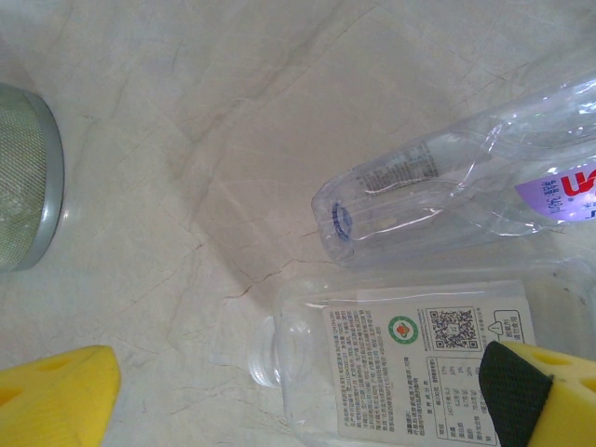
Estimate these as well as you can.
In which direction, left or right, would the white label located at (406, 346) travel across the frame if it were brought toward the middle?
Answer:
left
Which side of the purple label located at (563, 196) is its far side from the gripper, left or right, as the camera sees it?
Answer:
right
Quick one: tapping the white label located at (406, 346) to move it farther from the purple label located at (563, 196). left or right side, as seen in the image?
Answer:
right
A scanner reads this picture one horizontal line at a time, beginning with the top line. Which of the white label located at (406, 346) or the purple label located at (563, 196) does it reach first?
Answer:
the purple label
